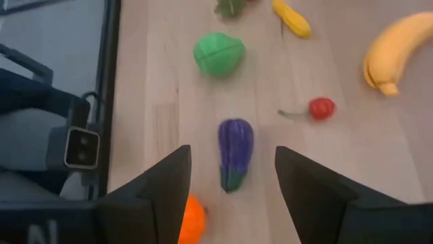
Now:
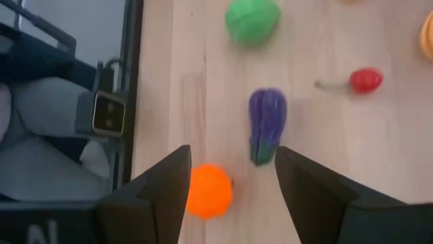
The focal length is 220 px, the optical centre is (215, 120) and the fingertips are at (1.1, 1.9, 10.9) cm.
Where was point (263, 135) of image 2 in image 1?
[232, 163]
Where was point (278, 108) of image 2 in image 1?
[245, 135]
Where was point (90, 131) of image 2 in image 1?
[63, 166]
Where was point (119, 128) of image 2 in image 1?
[93, 161]
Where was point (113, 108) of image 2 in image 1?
[86, 141]
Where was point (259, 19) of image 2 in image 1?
[225, 55]
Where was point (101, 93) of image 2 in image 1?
[73, 127]
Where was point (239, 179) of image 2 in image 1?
[211, 207]
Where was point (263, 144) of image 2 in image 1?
[232, 172]
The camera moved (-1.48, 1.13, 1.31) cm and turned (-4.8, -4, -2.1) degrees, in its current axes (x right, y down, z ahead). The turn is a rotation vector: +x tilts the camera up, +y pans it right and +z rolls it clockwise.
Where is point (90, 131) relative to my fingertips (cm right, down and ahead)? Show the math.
In image 1: (63, 166)
Lens distortion: small
Without the rotation = (63, 166) rotated by (4.8, 4, 2.1) degrees = (85, 140)
Disparity in y = 140 − 131 = 9 px, too small to triangulate
Estimated depth ≈ 22.5 cm
Right of the camera = (x − centre x) × depth ÷ focal length = (90 − 215) × 22.5 ÷ 220 = -12.8 cm
Down from the camera = (y − centre y) × depth ÷ focal length = (131 − 120) × 22.5 ÷ 220 = 1.1 cm
Offset = (right, down, depth) − fingertips = (-12.8, 1.1, 22.5) − (1.1, 1.9, 10.9) = (-13.9, -0.8, 11.6) cm
Would the fingertips close on that exact spot? no
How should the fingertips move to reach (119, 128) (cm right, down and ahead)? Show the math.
In image 1: (93, 161)
Lens distortion: small
Without the rotation = (93, 161) rotated by (4.8, 4, 2.1) degrees = (113, 137)
Disparity in y = 137 − 128 = 9 px, too small to triangulate
Estimated depth ≈ 25.5 cm
Right of the camera = (x − centre x) × depth ÷ focal length = (119 − 215) × 25.5 ÷ 220 = -11.1 cm
Down from the camera = (y − centre y) × depth ÷ focal length = (128 − 120) × 25.5 ÷ 220 = 0.9 cm
Offset = (right, down, depth) − fingertips = (-11.1, 0.9, 25.5) − (1.1, 1.9, 10.9) = (-12.2, -1.0, 14.6) cm
Would the fingertips close on that exact spot? no
